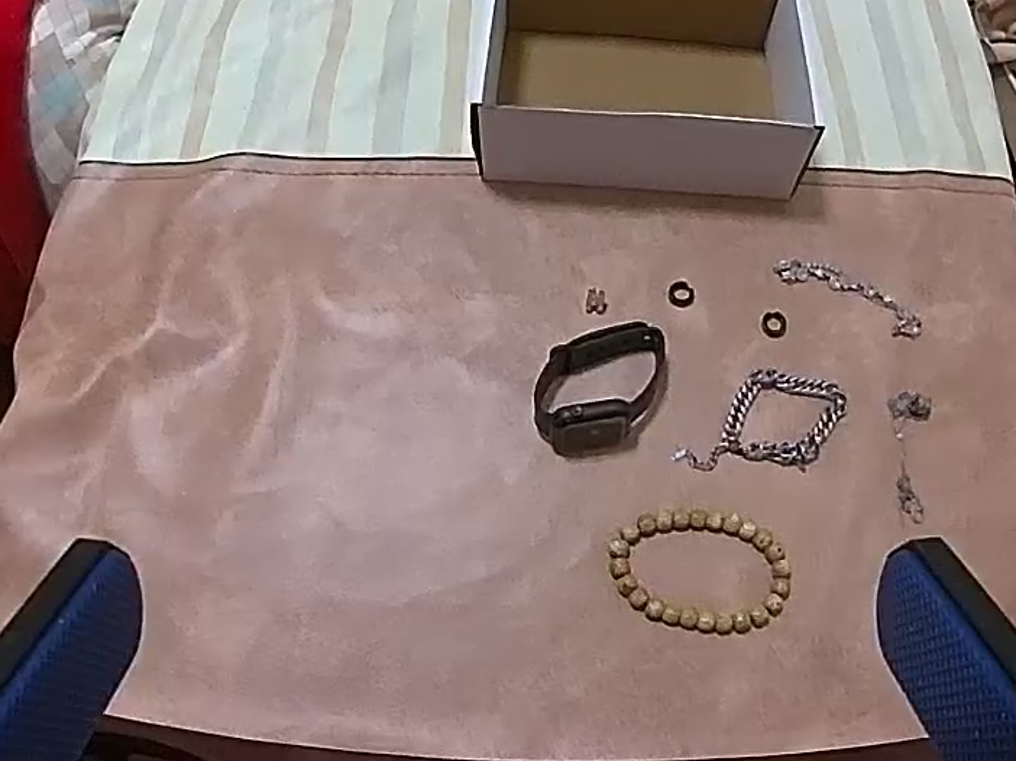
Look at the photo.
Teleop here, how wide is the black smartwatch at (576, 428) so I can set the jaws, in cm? 6.8
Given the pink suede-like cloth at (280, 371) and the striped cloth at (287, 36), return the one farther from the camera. striped cloth
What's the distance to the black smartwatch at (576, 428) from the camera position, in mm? 414
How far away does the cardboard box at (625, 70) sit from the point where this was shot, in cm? 53.7
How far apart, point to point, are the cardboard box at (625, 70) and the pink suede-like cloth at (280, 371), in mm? 276
